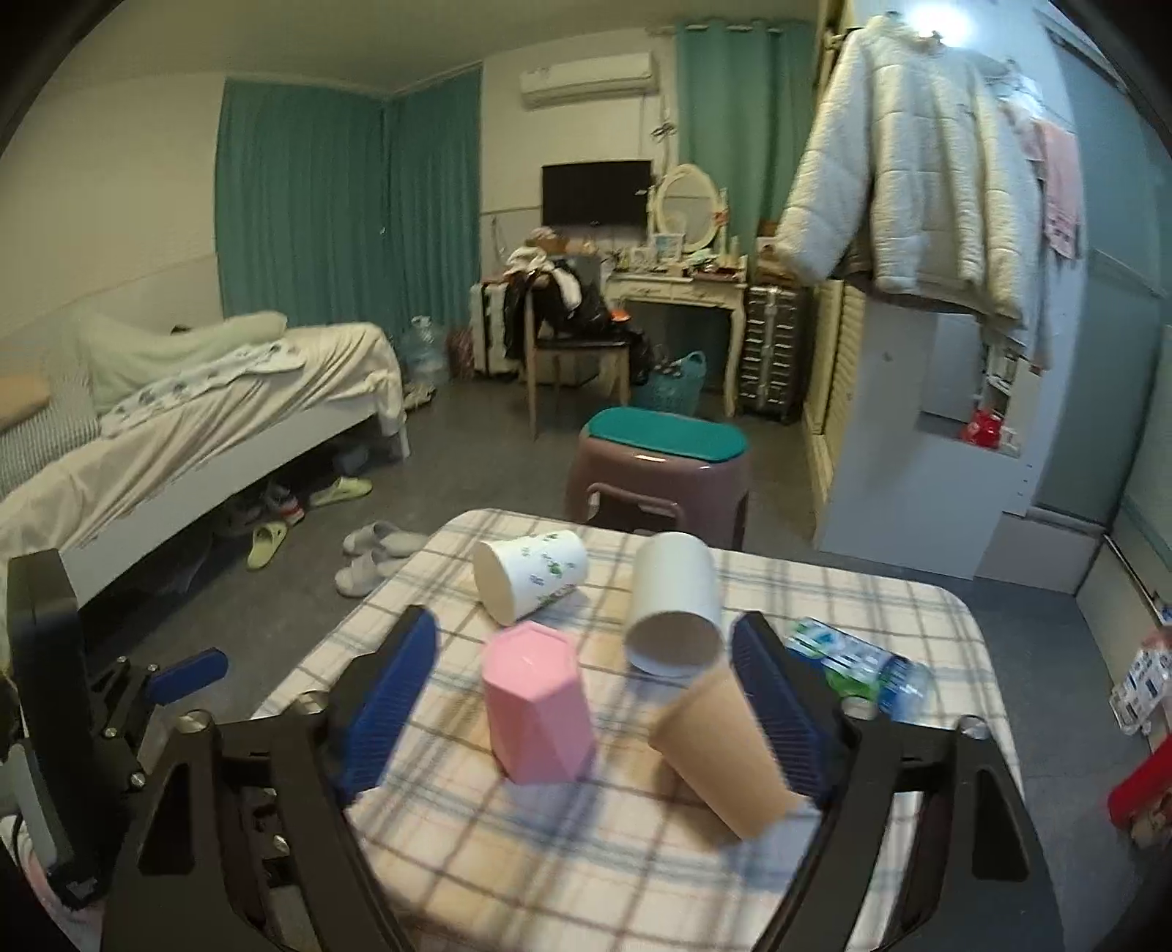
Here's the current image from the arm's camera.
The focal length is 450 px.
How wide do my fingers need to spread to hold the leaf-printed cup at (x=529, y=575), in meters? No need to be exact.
0.06m
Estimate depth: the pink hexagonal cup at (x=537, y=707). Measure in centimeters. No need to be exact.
20cm
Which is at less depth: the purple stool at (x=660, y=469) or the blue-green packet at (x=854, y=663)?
The blue-green packet
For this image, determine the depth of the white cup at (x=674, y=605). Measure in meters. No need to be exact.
0.29m
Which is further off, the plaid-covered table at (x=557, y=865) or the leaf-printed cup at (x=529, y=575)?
The leaf-printed cup
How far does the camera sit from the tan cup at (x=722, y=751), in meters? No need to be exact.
0.19m
